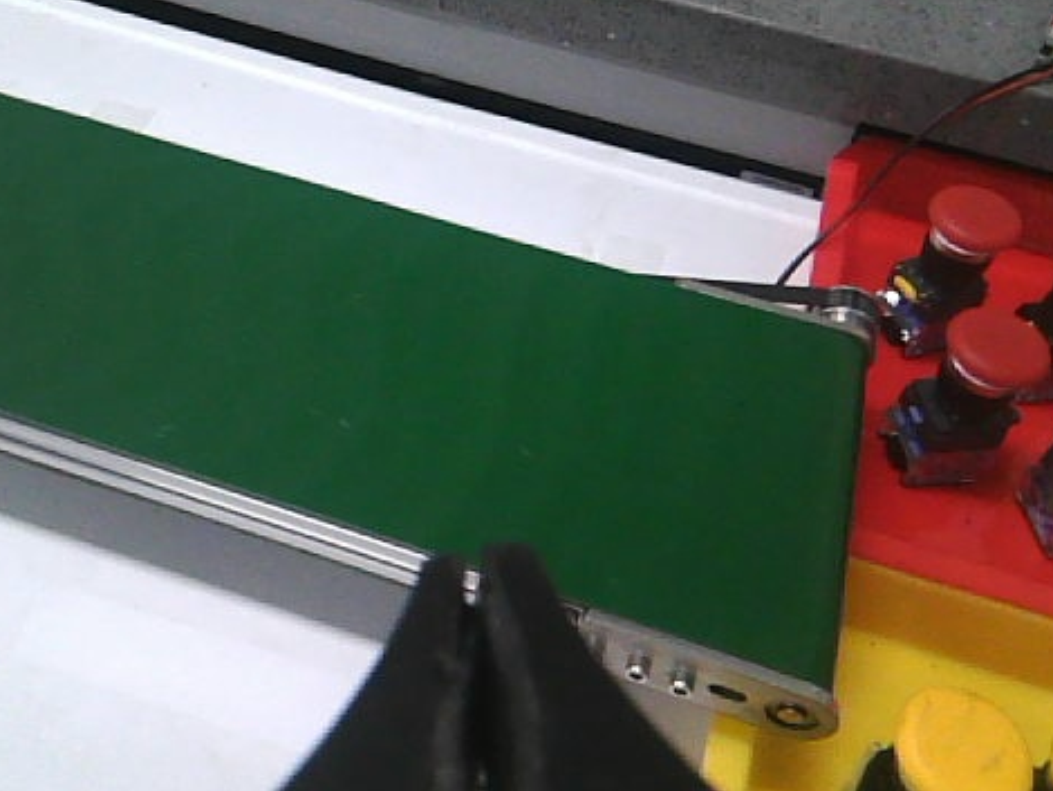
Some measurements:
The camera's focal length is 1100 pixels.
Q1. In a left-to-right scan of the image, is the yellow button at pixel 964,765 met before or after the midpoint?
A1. After.

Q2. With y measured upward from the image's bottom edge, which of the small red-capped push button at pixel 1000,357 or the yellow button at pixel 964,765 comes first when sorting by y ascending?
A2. The yellow button.

